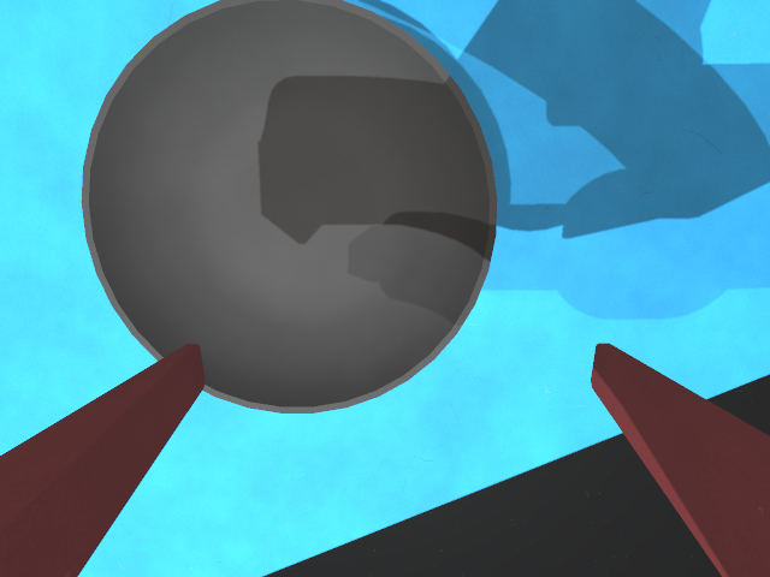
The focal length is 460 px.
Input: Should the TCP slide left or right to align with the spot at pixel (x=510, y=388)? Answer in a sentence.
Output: In the photo, the spot at pixel (x=510, y=388) is found to the right of the gripper.
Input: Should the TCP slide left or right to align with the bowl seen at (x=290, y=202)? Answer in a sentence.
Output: In the photo, the bowl seen at (x=290, y=202) is found to the left of the gripper.
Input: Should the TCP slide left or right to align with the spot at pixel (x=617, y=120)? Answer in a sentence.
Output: In the photo, the spot at pixel (x=617, y=120) is found to the right of the gripper.
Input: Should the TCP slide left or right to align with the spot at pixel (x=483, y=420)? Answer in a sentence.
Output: In the photo, the spot at pixel (x=483, y=420) is found to the right of the gripper.
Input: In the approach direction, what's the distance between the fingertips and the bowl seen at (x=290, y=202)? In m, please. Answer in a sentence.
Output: The bowl seen at (x=290, y=202) lies ahead of the gripper tips, along the gripper axis, by 0.107 metres.
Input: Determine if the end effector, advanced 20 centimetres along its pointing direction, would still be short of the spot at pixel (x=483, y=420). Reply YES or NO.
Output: NO
